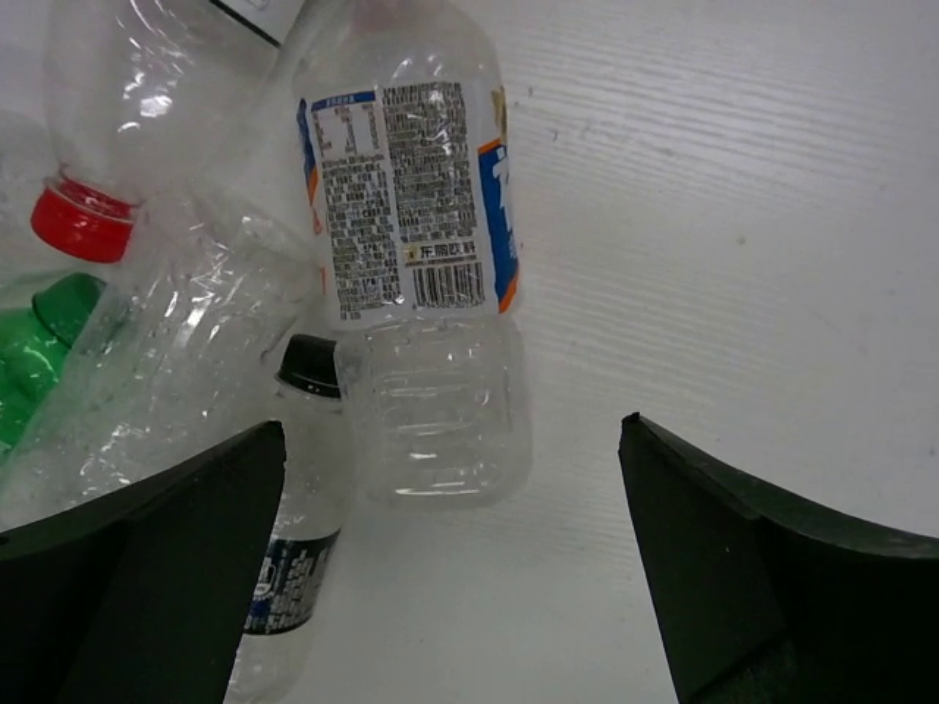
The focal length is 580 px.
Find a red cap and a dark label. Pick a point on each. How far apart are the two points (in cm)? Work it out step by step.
Red cap: pixel (85, 223), depth: about 20.6 cm
Dark label: pixel (295, 563), depth: about 21.6 cm
Offset in the image plane: about 14.5 cm
Depth offset = 21.6 - 20.6 = 1.0 cm
Distance = sqrt(offset in the image plane^2 + depth offset^2) = sqrt(14.5^2 + 1.0^2) = 14.5 cm
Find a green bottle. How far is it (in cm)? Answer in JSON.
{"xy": [40, 333], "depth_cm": 23.0}
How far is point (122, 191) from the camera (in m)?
0.219
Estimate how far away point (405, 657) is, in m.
0.284
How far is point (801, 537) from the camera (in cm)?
7.2
